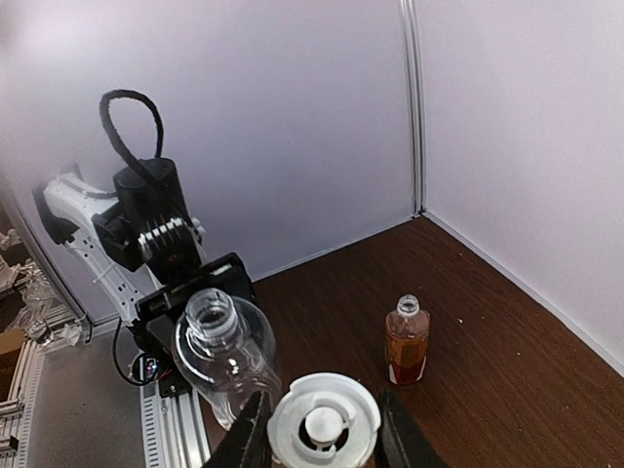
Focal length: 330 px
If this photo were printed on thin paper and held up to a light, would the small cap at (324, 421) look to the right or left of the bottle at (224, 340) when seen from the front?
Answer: Right.
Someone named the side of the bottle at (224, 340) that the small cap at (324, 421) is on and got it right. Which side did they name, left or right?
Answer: Right.
